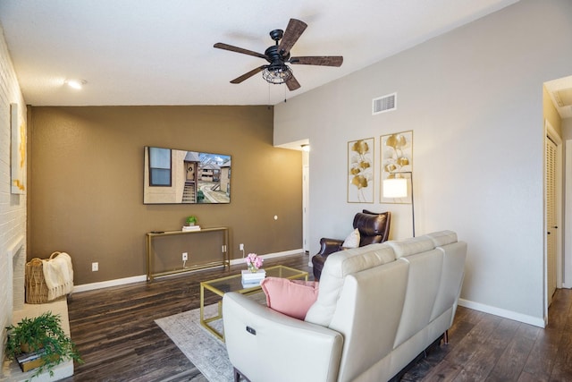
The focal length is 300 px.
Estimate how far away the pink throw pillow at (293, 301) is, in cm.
176.5
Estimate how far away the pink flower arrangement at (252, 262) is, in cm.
307.2
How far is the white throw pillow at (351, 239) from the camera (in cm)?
397.1
